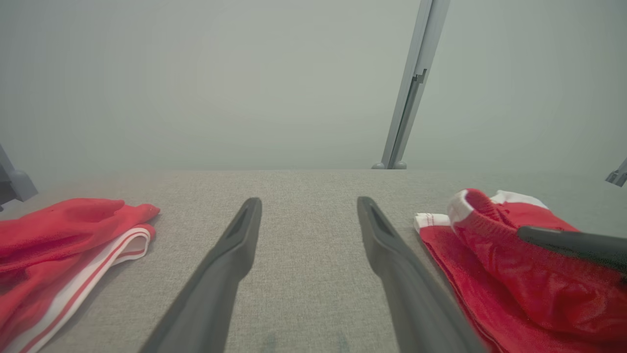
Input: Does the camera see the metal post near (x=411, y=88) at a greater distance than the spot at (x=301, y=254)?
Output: yes
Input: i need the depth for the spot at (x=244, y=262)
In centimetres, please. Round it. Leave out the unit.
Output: 8
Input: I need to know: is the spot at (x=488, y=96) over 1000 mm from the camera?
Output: no
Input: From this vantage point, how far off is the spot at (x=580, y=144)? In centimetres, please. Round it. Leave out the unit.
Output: 79
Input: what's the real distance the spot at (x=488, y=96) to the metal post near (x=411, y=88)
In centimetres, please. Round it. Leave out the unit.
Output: 23
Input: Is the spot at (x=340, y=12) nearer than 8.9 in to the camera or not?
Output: no
